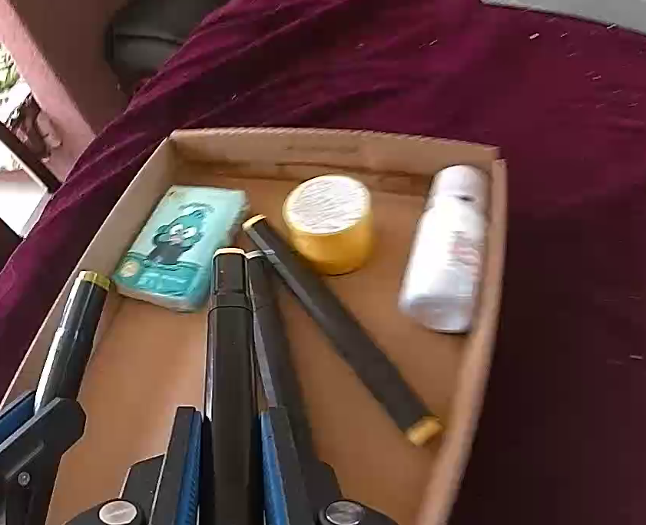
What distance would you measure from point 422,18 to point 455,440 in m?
0.341

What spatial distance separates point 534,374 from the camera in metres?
0.190

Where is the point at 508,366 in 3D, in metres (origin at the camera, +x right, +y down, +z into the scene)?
(0.084, 0.043, 0.195)

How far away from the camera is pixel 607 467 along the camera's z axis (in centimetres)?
15.9

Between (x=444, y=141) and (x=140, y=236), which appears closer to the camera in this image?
(x=444, y=141)

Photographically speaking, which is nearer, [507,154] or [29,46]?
[507,154]

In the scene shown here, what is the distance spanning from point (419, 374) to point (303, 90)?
8.98 inches

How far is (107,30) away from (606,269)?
53.39 inches

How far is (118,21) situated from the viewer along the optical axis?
3.682 feet

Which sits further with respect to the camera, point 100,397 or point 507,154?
point 507,154

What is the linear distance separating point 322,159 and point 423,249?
8.8cm

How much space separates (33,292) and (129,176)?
10.6 centimetres

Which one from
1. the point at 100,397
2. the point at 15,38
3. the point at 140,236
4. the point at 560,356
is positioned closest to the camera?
the point at 560,356

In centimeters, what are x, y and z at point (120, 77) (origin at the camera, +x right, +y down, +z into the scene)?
(-56.4, -56.0, 122.1)

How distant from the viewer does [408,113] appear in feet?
0.978

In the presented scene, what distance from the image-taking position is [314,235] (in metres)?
0.213

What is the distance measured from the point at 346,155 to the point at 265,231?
61 millimetres

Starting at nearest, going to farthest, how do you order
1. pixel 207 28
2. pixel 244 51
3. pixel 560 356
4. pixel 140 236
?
pixel 560 356, pixel 140 236, pixel 244 51, pixel 207 28

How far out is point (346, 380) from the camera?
20.1 centimetres

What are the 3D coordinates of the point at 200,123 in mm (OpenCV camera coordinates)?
(-86, -103, 330)

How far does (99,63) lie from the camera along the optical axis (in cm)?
115.3

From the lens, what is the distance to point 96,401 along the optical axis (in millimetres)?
219

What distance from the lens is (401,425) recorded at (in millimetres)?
177
